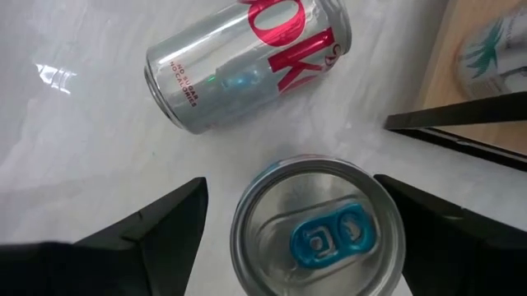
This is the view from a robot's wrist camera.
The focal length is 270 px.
Determine how far the end effector tips are from the slim blue-and-silver can at 319,226.
[A] 95 millimetres [B] 55 millimetres [C] 32 millimetres [D] 19 millimetres
=> C
